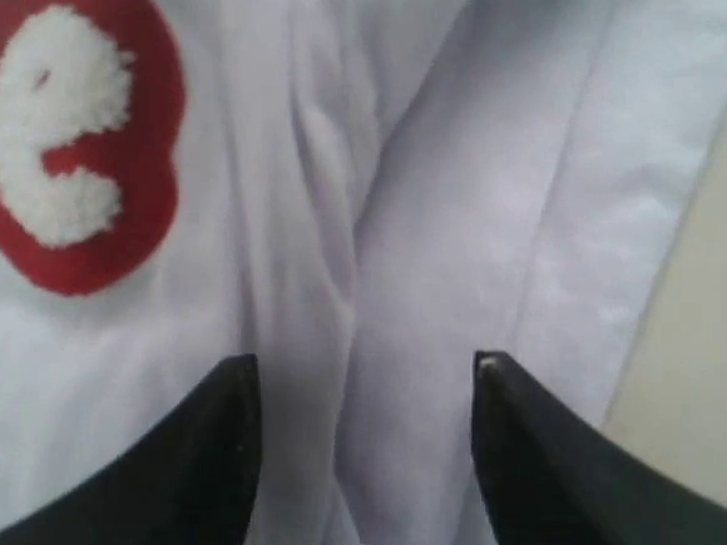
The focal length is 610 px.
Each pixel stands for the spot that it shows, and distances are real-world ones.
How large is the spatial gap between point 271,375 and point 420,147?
0.06 m

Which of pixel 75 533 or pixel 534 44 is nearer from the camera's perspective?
pixel 75 533

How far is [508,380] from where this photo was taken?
0.10m

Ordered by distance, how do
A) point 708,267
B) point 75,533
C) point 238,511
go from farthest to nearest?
1. point 708,267
2. point 238,511
3. point 75,533

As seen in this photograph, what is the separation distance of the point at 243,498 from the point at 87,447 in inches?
1.77

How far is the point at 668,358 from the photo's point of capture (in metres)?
0.13

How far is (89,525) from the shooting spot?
0.220ft

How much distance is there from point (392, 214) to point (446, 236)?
0.01m

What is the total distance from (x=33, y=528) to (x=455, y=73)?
0.11 meters

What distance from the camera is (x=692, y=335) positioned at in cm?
13.0

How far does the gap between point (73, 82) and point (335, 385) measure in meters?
0.08

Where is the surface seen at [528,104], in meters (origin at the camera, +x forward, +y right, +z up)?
(0.133, 0.036, 0.036)

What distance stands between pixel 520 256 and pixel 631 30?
0.169 feet

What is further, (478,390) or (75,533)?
(478,390)

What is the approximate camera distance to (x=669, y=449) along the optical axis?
0.437 ft

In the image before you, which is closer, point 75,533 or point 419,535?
point 75,533

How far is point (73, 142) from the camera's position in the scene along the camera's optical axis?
119 mm

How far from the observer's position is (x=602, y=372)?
0.13 m

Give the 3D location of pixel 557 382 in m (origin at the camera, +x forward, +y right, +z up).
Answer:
(0.137, 0.042, -0.024)

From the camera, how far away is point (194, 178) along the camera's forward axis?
0.12m

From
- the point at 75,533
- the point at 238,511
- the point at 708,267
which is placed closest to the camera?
the point at 75,533

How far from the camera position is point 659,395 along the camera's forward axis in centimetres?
13.3

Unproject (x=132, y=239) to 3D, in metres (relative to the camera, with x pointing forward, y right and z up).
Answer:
(0.124, -0.047, 0.007)
